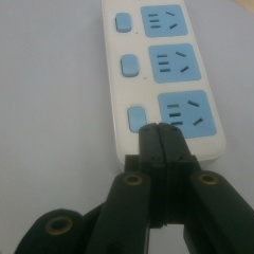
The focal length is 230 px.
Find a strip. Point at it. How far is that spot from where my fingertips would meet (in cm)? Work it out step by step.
Where the fingertips would meet: at (155, 144), depth ≈ 11.2 cm
Strip: at (141, 88), depth ≈ 16.1 cm
Ahead = object depth - fingertip depth = 16.1 - 11.2 = 4.9 cm
Right of the fingertips ≈ -0.6 cm
Down from the fingertips ≈ -3.6 cm
Total distance = sqrt(ahead^2 + right^2 + down^2) = sqrt(4.9^2 + (-0.6)^2 + (-3.6)^2) = 6.1 cm
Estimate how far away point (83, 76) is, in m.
0.196
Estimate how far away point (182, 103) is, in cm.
15.8
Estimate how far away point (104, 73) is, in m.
0.199
